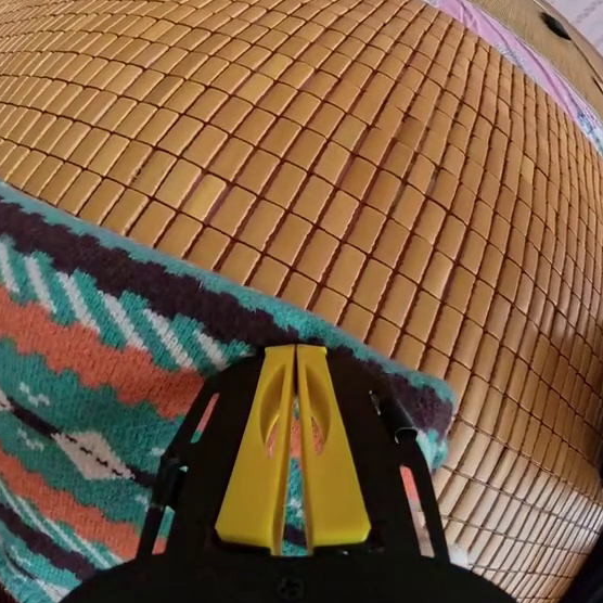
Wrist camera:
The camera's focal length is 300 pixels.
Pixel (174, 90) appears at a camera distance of 0.23 meters.
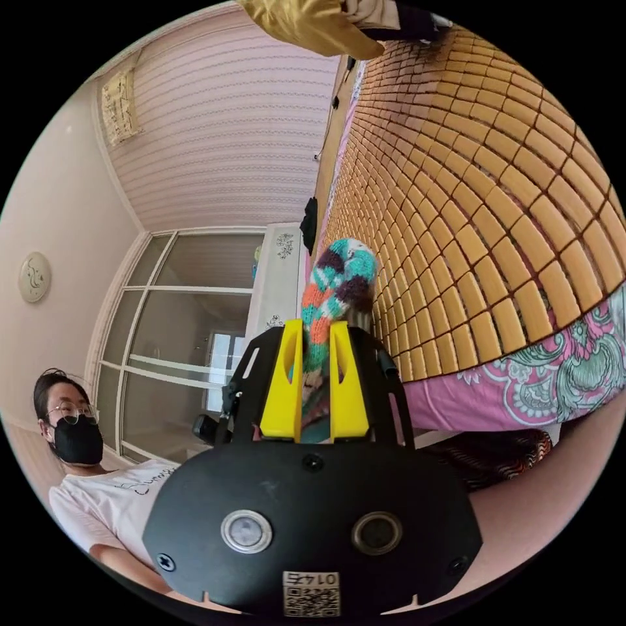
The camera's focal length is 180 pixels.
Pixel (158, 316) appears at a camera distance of 1.54 meters.
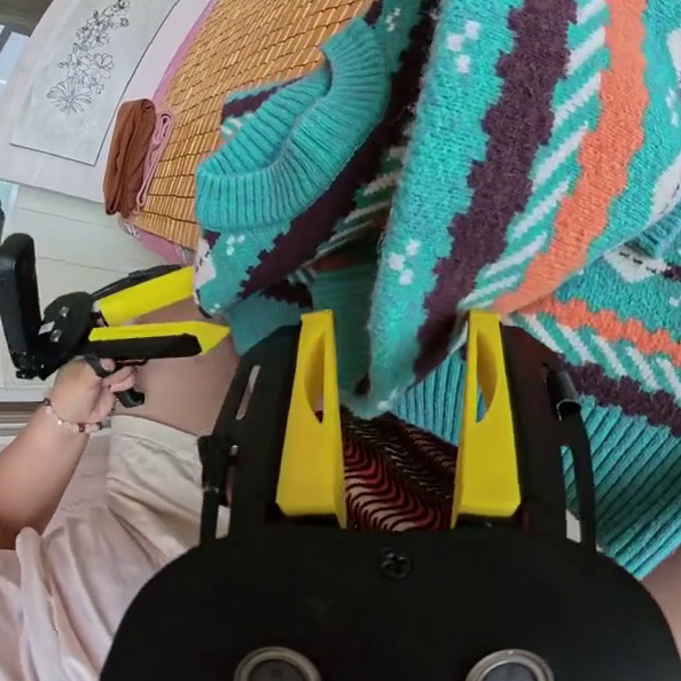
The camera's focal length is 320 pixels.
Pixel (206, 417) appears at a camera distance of 0.39 meters.
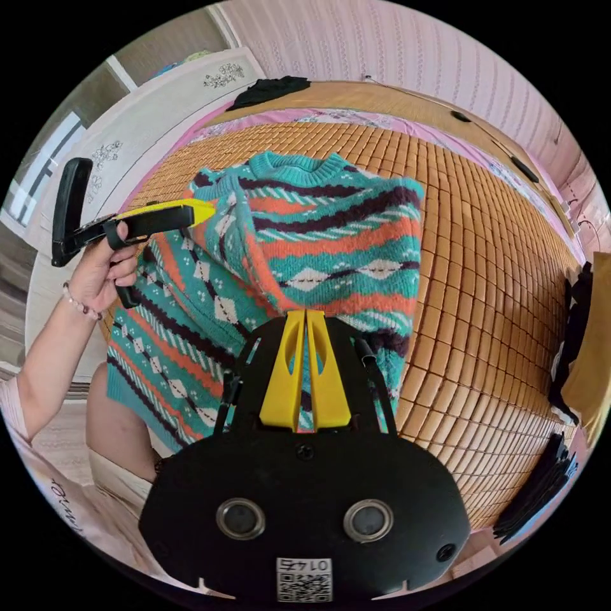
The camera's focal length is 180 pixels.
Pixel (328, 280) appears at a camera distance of 0.21 meters.
